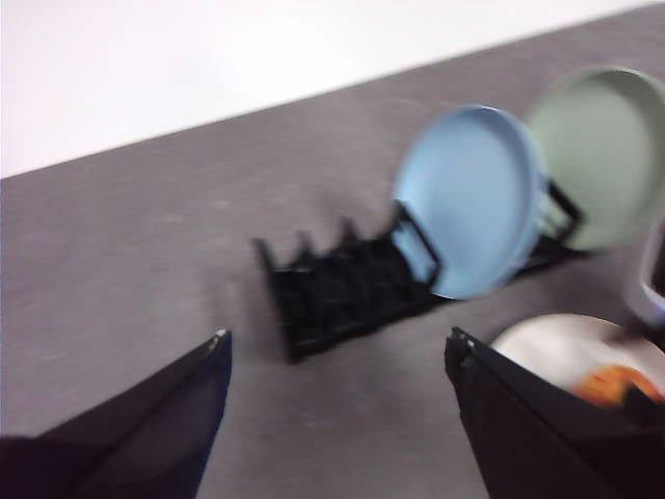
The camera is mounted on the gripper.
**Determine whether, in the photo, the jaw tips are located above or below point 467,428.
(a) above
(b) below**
(a) above

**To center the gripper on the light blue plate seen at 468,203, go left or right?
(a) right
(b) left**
(a) right

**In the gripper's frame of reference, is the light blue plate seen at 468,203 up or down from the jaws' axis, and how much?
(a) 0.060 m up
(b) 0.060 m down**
(b) 0.060 m down

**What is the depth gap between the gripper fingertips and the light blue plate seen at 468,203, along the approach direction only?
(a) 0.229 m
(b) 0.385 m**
(b) 0.385 m

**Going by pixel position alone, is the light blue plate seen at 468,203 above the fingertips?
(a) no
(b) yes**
(b) yes

